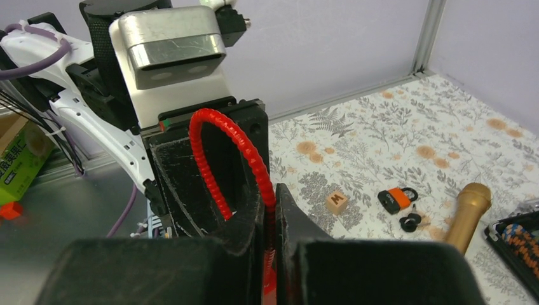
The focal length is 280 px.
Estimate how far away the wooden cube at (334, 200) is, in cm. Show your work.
True size ≈ 3.7 cm
Endpoints: (328, 195), (344, 209)
Apparent size = √((344 − 328)² + (209 − 195)²) = 21 px
Depth = focal length × true size / apparent size = 280 × 3.7 / 21 = 49.3 cm
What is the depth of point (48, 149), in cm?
73.1
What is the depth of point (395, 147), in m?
0.625
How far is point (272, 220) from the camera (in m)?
0.094
